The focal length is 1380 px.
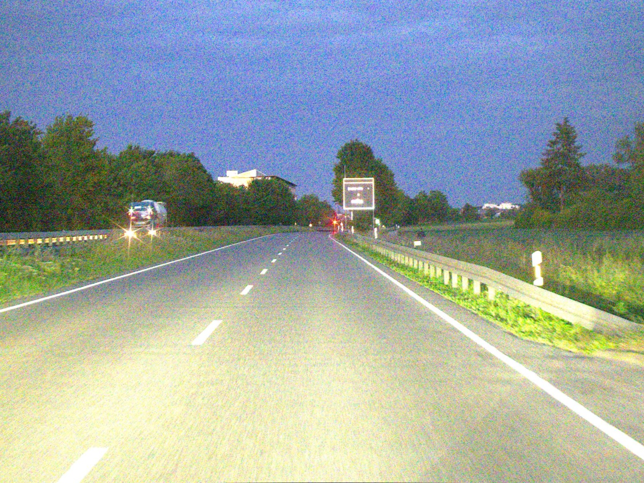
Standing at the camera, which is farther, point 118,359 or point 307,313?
point 307,313

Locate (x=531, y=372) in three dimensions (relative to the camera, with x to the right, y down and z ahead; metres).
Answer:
(2.10, 1.31, 13.82)

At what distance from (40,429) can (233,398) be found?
218cm

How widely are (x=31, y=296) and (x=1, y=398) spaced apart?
48.4 feet

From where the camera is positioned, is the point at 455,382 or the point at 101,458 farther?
the point at 455,382

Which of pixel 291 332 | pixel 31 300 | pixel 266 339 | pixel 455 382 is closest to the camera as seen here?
pixel 455 382

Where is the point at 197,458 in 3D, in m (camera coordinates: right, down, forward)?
(-0.79, 1.36, 8.72)

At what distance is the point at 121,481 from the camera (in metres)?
7.95

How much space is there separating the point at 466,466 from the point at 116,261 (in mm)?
34117

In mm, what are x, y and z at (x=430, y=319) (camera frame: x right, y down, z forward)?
(1659, 1184, 21000)

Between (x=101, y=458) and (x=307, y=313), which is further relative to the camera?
(x=307, y=313)

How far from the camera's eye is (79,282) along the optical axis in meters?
31.2

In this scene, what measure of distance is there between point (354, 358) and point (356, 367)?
1061mm

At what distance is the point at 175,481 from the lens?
7993mm

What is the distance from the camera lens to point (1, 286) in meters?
25.0

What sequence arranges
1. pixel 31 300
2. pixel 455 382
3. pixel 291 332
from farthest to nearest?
pixel 31 300
pixel 291 332
pixel 455 382

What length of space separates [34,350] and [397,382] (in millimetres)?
4828

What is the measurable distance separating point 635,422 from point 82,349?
724cm

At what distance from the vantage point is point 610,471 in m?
8.38

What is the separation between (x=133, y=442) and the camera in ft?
30.8

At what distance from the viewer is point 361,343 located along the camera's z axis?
17.0 m

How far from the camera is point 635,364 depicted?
47.6 feet

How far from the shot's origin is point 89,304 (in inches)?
951
